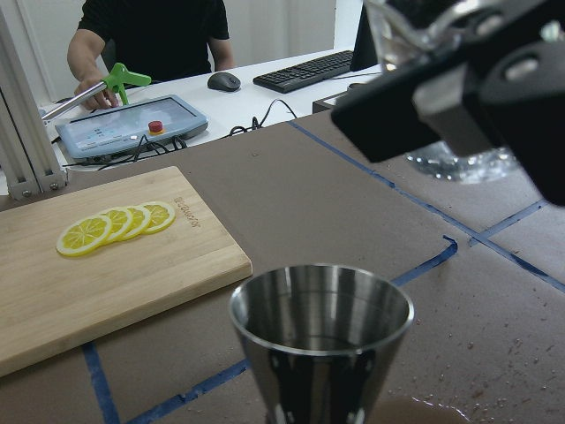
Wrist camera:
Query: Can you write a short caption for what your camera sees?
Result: A robot gripper holds a clear container near a metal cup, with lemon slices on a wooden board nearby.
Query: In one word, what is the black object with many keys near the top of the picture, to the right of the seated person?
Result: Keyboard
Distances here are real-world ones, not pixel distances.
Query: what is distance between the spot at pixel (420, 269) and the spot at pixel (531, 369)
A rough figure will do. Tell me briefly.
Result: Best guess: 5 in.
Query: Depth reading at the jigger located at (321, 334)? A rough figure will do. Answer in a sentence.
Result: The jigger located at (321, 334) sits about 6 in away.
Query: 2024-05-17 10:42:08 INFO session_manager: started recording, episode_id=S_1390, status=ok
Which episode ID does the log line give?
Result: Episode ID S_1390
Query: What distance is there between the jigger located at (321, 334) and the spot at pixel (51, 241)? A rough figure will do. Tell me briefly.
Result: Just about 15 in.
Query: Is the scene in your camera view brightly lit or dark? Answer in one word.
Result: Bright
